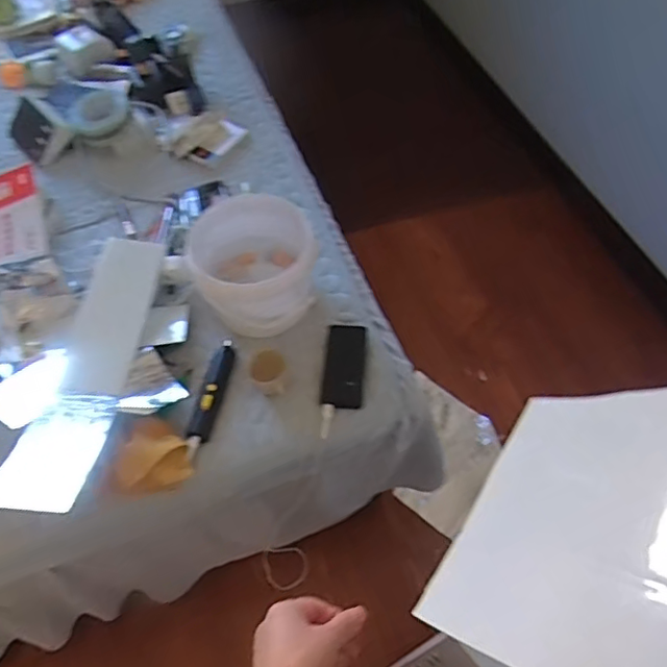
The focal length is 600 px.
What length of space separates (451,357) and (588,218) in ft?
2.122

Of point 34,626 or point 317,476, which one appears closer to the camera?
point 317,476

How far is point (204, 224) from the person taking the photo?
100.7 centimetres

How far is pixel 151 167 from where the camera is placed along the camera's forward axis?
1.202 meters

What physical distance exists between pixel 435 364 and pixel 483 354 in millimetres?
130

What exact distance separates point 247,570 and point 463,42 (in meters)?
1.743

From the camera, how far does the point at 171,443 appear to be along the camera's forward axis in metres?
0.860

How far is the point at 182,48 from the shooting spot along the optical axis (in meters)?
1.289

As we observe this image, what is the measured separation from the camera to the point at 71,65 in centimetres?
138.0

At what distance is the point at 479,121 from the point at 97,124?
1212 millimetres

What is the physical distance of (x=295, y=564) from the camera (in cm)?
109.3

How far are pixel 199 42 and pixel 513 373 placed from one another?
3.677 feet

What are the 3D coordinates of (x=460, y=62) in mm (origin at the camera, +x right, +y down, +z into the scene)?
(413, -886, 1953)

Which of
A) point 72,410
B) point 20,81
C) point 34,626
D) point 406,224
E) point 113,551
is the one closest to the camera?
point 72,410

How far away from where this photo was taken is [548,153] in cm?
183.5

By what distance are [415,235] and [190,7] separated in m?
0.805

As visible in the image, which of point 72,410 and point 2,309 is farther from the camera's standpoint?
point 2,309

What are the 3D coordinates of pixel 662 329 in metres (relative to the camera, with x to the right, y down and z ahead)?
(0.903, -0.010, 1.644)

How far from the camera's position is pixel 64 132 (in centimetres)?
121.5

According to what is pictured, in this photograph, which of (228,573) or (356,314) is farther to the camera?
(228,573)

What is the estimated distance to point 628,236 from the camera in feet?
5.406

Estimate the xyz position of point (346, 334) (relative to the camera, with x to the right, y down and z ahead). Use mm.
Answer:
(21, 1, 984)

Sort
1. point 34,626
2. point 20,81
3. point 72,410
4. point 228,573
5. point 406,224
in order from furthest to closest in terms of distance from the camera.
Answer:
1. point 406,224
2. point 20,81
3. point 228,573
4. point 34,626
5. point 72,410
